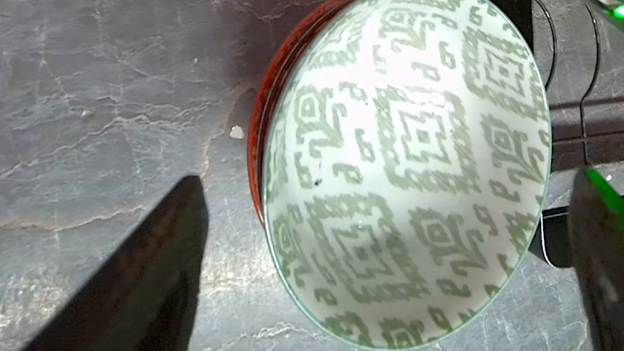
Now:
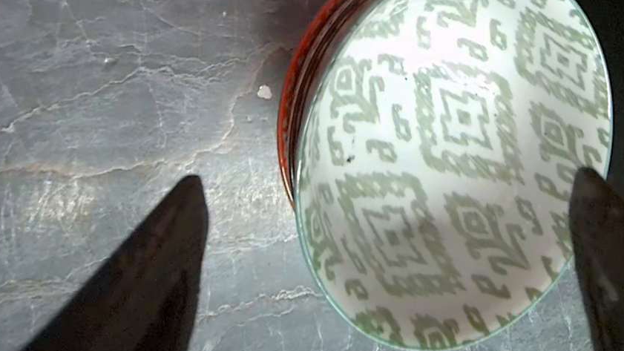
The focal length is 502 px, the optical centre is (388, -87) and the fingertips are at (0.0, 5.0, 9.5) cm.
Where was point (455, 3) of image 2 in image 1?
[405, 29]
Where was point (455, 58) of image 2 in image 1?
[411, 81]
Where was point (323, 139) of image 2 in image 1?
[290, 163]
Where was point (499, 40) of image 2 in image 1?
[448, 60]
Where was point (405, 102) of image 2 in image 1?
[367, 125]
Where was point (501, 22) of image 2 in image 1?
[448, 43]
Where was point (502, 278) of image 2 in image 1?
[463, 279]
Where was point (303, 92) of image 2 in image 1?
[268, 116]
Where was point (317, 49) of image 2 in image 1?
[279, 78]
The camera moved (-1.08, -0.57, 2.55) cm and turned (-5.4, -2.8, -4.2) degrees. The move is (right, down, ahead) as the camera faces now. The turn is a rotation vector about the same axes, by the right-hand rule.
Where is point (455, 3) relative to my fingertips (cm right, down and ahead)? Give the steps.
In image 1: (405, 29)
Lens distortion: small
Without the rotation = (405, 29) rotated by (5.4, 2.8, 4.2) degrees = (422, -18)
Disparity in x = 422 − 455 = -33 px
Pixels from centre = 422 − 388 = 34 px
Depth = (focal length × move right − pixels from centre × move ahead) / disparity = (502 × (-1.08) − 34 × 2.55) / (-33) = (-542.16 − 86.7) / (-33) = -628.86 / (-33) = 19.1 cm
Right of the camera ≈ 2.5 cm
Down from the camera ≈ 3.2 cm
Offset = (right, down, depth) − fingertips = (2.5, 3.2, 19.1) − (0.0, 5.0, 9.5) = (2.5, -1.8, 9.6) cm
Is that point where the fingertips would close? no
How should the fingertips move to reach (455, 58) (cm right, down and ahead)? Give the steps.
In image 1: (411, 81)
Lens distortion: small
Without the rotation = (411, 81) rotated by (5.4, 2.8, 4.2) degrees = (424, 32)
Disparity in x = 424 − 455 = -31 px
Pixels from centre = 424 − 388 = 36 px
Depth = (focal length × move right − pixels from centre × move ahead) / disparity = (502 × (-1.08) − 36 × 2.55) / (-31) = (-542.16 − 91.8) / (-31) = -633.96 / (-31) = 20.5 cm
Right of the camera ≈ 2.8 cm
Down from the camera ≈ 5.6 cm
Offset = (right, down, depth) − fingertips = (2.8, 5.6, 20.5) − (0.0, 5.0, 9.5) = (2.8, 0.6, 11.0) cm
Is that point where the fingertips would close? no
